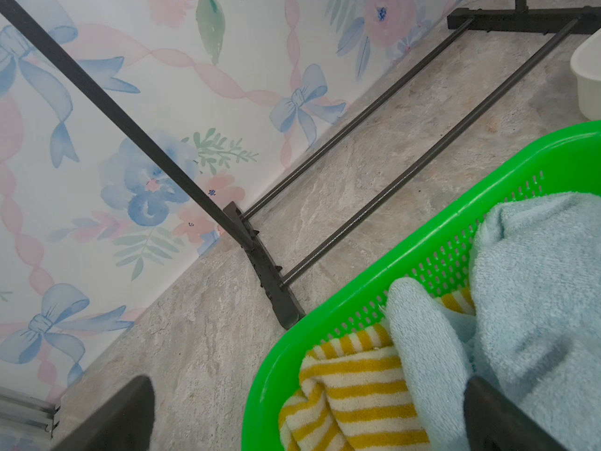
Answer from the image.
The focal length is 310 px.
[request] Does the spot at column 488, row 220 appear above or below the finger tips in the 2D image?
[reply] above
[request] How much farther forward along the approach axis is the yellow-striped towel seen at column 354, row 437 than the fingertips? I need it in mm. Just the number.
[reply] 68
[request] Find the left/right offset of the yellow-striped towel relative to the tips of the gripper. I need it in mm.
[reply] right by 28
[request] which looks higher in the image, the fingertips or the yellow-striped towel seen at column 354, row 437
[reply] the fingertips
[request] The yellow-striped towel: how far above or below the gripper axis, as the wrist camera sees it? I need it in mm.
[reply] down by 147
